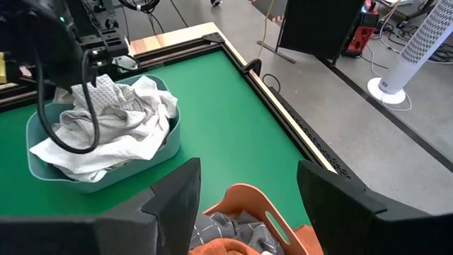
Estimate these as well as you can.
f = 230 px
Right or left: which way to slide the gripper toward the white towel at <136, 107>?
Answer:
Left.
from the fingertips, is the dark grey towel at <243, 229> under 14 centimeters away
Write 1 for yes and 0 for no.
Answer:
0
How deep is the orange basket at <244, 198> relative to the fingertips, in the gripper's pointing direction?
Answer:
About 24.3 centimeters.
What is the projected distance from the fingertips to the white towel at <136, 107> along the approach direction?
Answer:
About 37.9 centimeters.
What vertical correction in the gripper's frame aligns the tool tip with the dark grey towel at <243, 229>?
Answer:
Down: 23.7 centimeters.
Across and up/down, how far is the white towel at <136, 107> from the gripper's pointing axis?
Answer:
Left: 21.2 centimeters and down: 7.2 centimeters.
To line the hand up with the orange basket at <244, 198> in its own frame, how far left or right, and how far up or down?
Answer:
Right: 1.4 centimeters and down: 20.2 centimeters.
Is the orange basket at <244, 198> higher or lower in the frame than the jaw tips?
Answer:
Lower.
